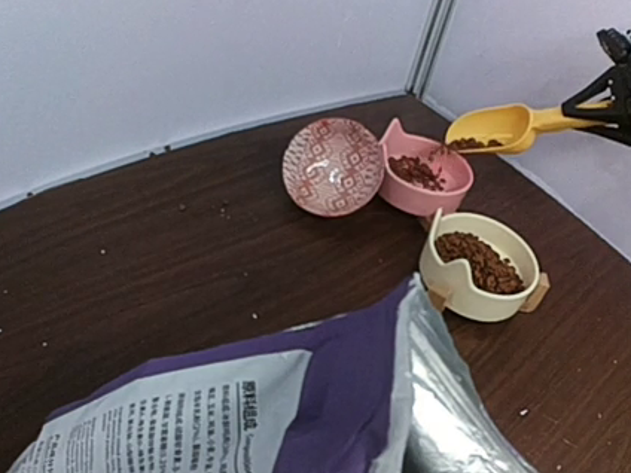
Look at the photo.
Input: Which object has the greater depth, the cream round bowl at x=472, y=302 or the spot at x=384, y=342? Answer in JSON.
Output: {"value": "cream round bowl at x=472, y=302"}
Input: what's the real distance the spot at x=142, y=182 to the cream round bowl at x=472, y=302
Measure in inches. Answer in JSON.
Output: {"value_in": 15.9}
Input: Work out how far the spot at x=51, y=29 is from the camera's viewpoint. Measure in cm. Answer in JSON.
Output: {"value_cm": 46.8}
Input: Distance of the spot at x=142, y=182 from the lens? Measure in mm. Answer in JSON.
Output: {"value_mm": 585}
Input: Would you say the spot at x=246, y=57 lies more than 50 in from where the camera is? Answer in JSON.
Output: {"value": false}
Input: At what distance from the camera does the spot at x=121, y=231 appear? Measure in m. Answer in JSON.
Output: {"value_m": 0.519}
